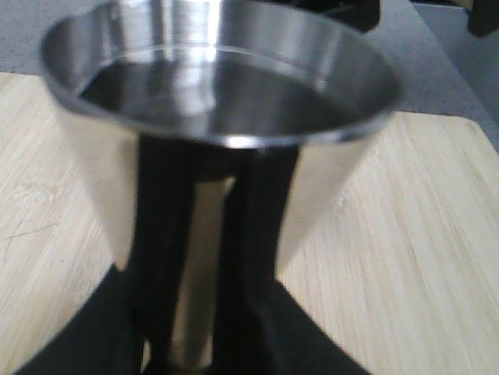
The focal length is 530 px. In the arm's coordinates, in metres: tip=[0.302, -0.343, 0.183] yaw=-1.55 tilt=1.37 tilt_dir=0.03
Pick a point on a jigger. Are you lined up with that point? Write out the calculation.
Jigger: at (219, 115)
Going straight down, the gripper lands at: (189, 282)
Error right in the picture ≈ 0.004 m
Error up in the picture ≈ -0.004 m
Picture right, in the arm's axes = (cos(yaw), sin(yaw)) = (cos(-1.55), sin(-1.55)) = (0.021, -1.000)
Picture up, in the arm's axes = (-sin(yaw), cos(yaw)) = (1.000, 0.021)
Move = error right × picture right + error up × picture up = 0.004 × (0.021, -1.000) + (-0.004) × (1.000, 0.021) = (-0.004, -0.004) m
Goal = tip + move = (0.302, -0.343) + (-0.004, -0.004) = (0.298, -0.347) m
Length of the move = √((-0.004)² + (-0.004)²) = 0.006 m
Lined up (within 0.02 m)? 0.006 < 0.02, so yes
